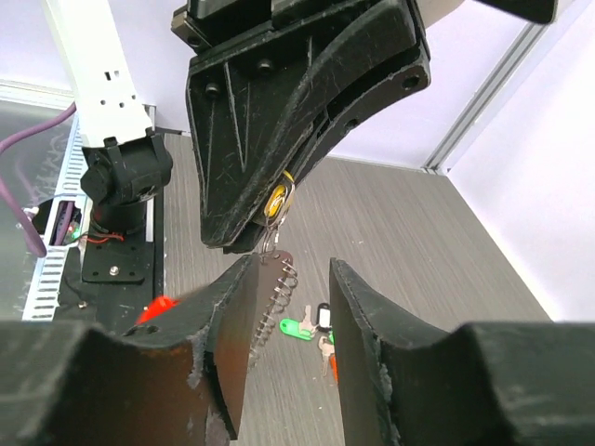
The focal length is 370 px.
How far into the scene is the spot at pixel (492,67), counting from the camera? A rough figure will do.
approx. 81 centimeters

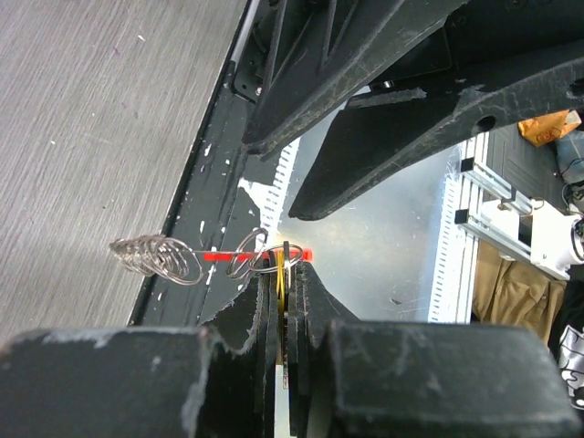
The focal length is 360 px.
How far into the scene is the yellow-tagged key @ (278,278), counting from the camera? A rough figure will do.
approx. 11 centimeters

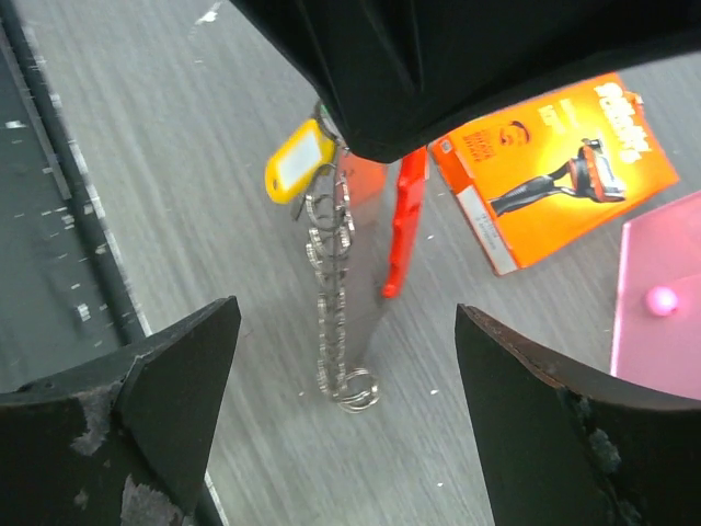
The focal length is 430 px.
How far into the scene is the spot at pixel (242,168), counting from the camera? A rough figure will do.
approx. 25 centimeters

